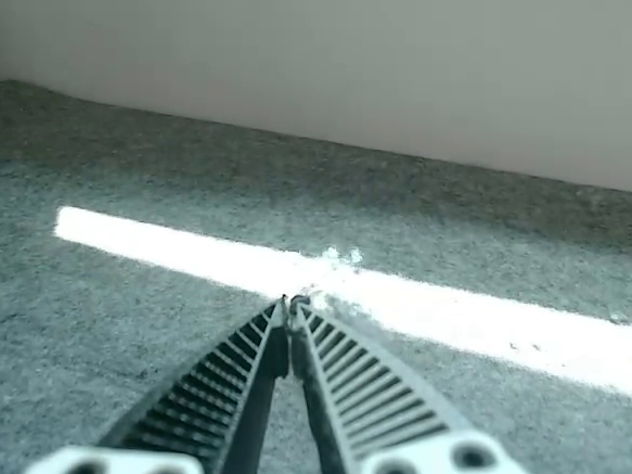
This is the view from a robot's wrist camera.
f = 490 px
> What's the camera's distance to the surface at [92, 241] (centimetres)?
33 cm
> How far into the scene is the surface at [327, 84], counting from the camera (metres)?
0.44 m
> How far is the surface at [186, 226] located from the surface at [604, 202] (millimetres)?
342 mm
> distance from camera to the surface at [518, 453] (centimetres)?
23 cm
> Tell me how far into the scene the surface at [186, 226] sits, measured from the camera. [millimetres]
349 mm
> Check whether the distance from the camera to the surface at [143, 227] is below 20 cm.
no
